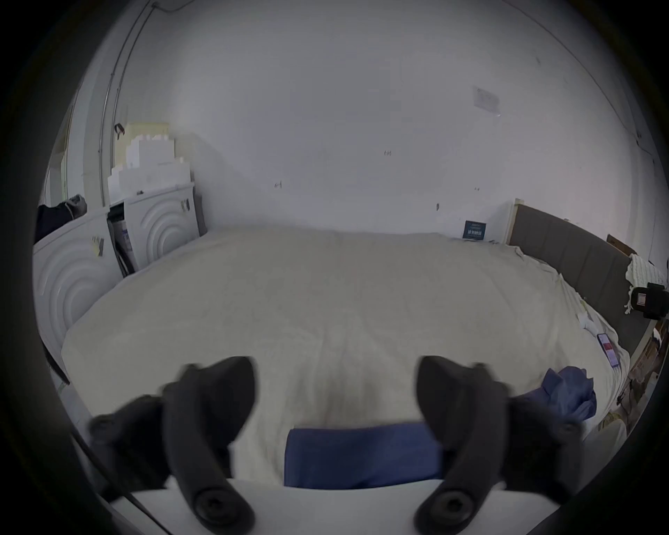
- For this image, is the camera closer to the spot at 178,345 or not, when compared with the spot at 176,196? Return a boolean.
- true
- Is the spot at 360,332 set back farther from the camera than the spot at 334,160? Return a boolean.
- false
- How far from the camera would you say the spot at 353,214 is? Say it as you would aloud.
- one thousand one hundred fifty-three millimetres
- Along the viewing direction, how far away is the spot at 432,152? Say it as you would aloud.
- nine hundred thirty-four millimetres
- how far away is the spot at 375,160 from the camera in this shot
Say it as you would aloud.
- one thousand three millimetres
